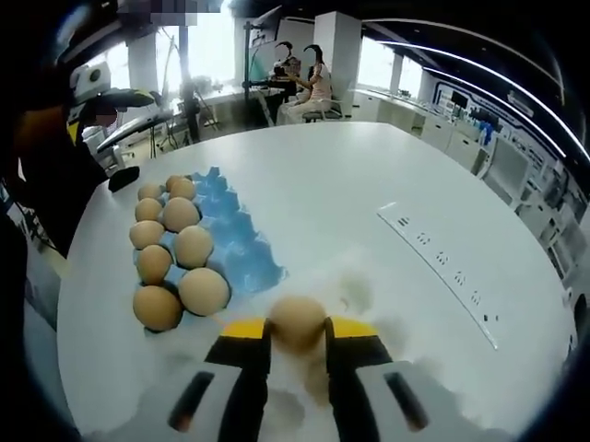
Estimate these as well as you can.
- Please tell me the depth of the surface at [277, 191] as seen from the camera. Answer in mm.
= 297
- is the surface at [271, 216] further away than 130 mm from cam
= Yes.
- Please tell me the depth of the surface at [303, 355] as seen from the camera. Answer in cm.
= 10.7
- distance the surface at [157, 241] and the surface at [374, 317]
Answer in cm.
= 22.0
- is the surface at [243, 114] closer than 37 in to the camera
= No.
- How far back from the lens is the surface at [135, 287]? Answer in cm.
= 16.1
